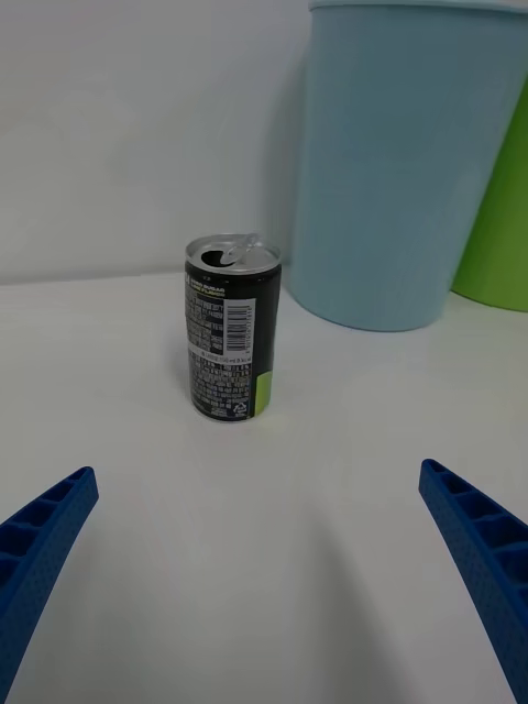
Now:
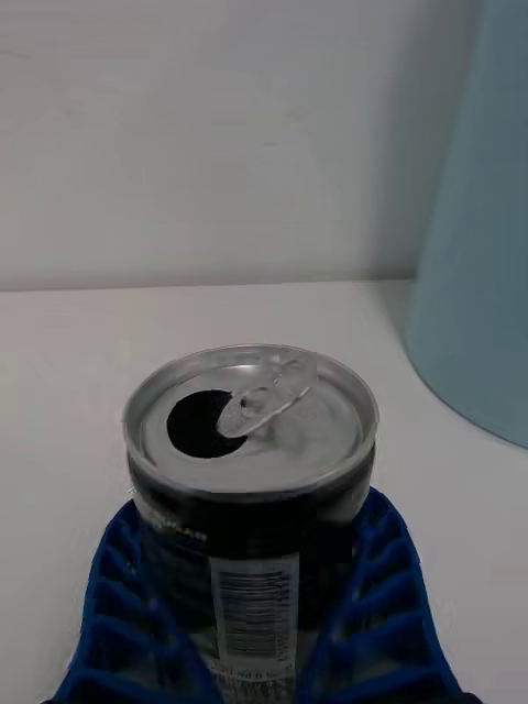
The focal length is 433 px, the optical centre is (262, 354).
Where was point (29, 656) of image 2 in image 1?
[113, 432]
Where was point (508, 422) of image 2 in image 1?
[352, 316]
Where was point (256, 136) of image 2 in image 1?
[189, 172]
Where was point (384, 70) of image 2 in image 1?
[261, 137]
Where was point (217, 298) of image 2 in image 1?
[165, 280]
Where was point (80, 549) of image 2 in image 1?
[123, 394]
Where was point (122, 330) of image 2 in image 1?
[103, 300]
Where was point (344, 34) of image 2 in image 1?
[238, 117]
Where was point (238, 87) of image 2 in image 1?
[177, 143]
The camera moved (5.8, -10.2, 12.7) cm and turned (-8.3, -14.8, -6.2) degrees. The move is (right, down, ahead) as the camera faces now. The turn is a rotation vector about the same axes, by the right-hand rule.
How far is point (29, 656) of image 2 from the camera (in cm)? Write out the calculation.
In image 1: (113, 432)
Lens distortion: small
Without the rotation = (113, 432) rotated by (8.3, 14.8, 6.2) degrees = (228, 356)
Parallax in y = 356 − 656 = -300 px
Pixels from centre = 356 − 354 = 2 px
Depth = (focal length × move down − pixels from centre × move ahead) ÷ parallax = (433 × (-10.2) − 2 × 12.7) ÷ (-300) = (-4416.6 − 25.4) ÷ (-300) = -4442 ÷ (-300) = 14.8 cm
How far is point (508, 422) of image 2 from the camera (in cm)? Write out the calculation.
In image 1: (352, 316)
Lens distortion: small
Without the rotation = (352, 316) rotated by (8.3, 14.8, 6.2) degrees = (490, 262)
Parallax in y = 262 − 422 = -160 px
Pixels from centre = 262 − 354 = -92 px
Depth = (focal length × move down − pixels from centre × move ahead) ÷ parallax = (433 × (-10.2) − (-92) × 12.7) ÷ (-160) = (-4416.6 − (-1168.4)) ÷ (-160) = -3248.2 ÷ (-160) = 20.3 cm
